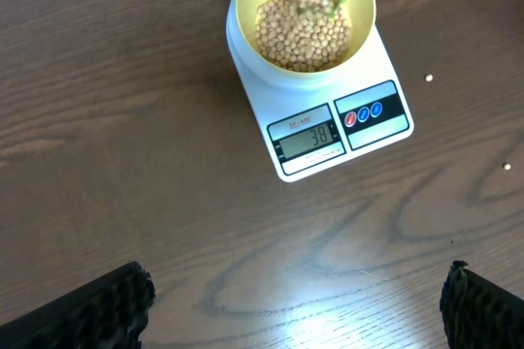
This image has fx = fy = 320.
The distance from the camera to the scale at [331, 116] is 32.1 cm.
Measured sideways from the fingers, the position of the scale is 3.2 cm right.
